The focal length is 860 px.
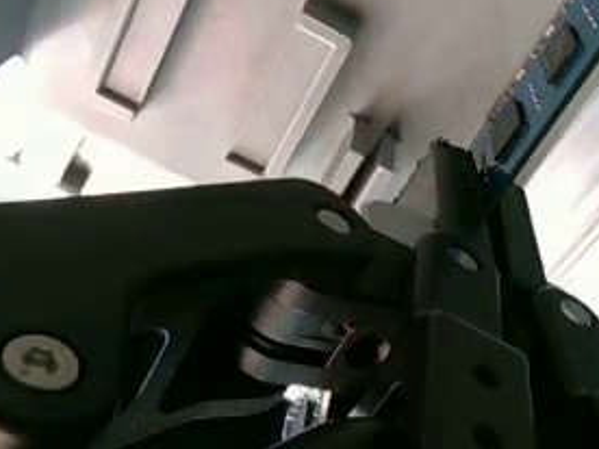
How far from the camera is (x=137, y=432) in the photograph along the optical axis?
0.098 meters

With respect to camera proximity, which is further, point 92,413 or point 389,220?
point 389,220

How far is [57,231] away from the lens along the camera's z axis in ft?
0.314

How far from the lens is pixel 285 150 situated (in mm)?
271

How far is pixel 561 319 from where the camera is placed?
0.405ft

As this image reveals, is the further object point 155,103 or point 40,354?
point 155,103

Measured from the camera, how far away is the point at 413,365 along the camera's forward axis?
3.78 inches

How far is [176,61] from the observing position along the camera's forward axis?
27.3cm

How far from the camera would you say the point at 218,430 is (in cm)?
10.9

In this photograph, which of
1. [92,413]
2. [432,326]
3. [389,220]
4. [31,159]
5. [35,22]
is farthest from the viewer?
[31,159]

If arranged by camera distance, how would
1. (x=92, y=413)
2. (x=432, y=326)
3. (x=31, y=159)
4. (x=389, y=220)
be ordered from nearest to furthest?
1. (x=92, y=413)
2. (x=432, y=326)
3. (x=389, y=220)
4. (x=31, y=159)

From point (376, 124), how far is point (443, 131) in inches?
0.84

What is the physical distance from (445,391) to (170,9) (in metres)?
0.193

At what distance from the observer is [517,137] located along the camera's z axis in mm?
153

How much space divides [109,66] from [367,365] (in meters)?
0.177

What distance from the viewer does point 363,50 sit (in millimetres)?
263

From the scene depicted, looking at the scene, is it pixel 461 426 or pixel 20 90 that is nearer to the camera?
pixel 461 426

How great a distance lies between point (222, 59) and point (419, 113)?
6.3cm

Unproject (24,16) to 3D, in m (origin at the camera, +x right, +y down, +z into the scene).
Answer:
(-0.080, -0.061, 0.268)

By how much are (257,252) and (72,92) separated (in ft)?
0.640

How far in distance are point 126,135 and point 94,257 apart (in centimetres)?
20.1

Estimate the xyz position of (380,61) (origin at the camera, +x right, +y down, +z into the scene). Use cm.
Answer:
(2.5, -4.9, 26.4)

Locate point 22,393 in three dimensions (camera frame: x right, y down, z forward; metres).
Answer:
(-0.023, 0.014, 0.075)
